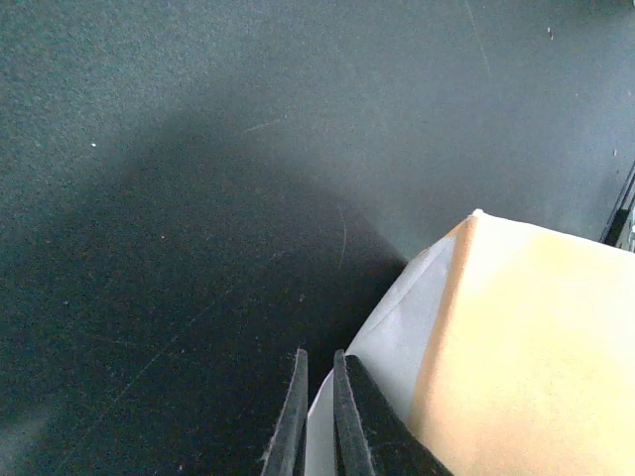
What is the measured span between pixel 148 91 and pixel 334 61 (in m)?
0.058

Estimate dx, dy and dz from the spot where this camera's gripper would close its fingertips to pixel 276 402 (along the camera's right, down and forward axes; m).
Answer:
(-0.008, -0.005, -0.029)

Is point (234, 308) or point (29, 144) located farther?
point (234, 308)

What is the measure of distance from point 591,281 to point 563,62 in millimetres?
211

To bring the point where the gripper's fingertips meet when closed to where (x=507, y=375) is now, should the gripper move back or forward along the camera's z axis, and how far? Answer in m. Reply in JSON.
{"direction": "back", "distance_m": 0.018}

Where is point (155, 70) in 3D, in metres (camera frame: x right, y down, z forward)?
(-0.036, -0.037, 0.085)

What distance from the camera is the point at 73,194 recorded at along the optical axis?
7.9cm

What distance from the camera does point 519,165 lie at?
216 millimetres

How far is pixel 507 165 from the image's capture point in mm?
206

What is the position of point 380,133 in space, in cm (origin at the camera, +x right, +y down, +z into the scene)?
(2.1, -3.8, 13.6)

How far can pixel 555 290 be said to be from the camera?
0.267 feet

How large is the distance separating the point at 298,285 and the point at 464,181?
103mm

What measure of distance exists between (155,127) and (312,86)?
0.048 m

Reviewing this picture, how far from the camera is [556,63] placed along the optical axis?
226mm

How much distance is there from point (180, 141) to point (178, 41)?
0.072 ft

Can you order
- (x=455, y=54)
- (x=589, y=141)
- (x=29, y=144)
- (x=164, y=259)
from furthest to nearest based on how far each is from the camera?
(x=589, y=141), (x=455, y=54), (x=164, y=259), (x=29, y=144)

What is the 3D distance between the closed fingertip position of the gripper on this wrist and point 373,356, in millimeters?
14

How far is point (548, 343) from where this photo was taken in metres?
0.079

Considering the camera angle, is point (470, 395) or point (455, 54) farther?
point (455, 54)

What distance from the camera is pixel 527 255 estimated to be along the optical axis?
0.277 feet

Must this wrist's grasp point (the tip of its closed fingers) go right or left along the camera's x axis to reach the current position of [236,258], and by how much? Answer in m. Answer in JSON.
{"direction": "left", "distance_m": 0.023}

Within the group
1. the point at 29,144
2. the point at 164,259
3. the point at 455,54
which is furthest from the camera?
the point at 455,54

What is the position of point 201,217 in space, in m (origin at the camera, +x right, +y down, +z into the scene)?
(-0.030, -0.006, 0.098)

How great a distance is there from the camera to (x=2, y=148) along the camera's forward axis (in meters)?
0.070

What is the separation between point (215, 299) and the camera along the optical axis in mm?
105

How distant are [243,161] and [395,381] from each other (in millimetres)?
66

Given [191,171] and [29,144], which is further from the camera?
[191,171]
